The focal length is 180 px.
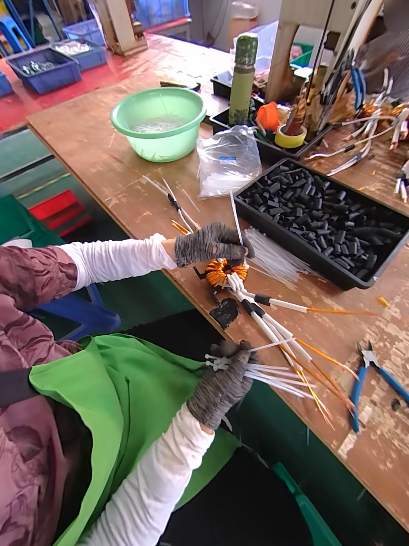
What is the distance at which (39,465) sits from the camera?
18.9cm

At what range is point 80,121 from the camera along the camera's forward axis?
0.847 meters

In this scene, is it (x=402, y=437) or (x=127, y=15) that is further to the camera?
(x=127, y=15)

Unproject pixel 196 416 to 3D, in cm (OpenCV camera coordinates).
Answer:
(-1.2, 21.3, 27.3)

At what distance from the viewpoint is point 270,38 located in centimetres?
75.8

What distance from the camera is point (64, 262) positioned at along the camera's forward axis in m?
0.299

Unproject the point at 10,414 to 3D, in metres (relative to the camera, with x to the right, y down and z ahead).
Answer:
(-0.194, 0.141, 0.184)

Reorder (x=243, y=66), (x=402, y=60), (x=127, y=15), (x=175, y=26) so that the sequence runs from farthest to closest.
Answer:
(x=175, y=26)
(x=127, y=15)
(x=402, y=60)
(x=243, y=66)

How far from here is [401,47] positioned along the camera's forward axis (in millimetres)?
741

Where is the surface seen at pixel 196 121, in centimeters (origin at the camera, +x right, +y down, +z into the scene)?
(-2.4, -46.2, 56.4)

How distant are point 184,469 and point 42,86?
5.773 ft

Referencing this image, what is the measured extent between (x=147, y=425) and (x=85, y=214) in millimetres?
1561

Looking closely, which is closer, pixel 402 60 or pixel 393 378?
pixel 393 378

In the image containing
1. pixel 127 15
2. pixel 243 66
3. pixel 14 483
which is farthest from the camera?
pixel 127 15

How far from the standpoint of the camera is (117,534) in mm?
232

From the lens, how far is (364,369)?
0.340 meters

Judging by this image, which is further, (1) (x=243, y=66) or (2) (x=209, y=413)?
(1) (x=243, y=66)

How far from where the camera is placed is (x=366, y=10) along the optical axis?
0.492 metres

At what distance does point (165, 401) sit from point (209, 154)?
27.22 inches

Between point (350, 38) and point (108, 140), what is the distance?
84.8 cm

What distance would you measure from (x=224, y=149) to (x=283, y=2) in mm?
474

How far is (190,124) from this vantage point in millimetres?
561

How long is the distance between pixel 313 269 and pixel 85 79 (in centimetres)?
164.5
